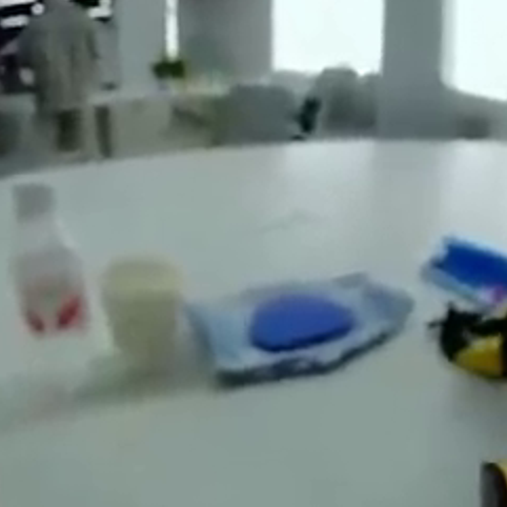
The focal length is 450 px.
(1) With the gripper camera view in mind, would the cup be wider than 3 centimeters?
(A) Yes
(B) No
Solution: (A)
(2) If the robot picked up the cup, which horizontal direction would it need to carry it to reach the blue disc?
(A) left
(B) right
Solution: (B)
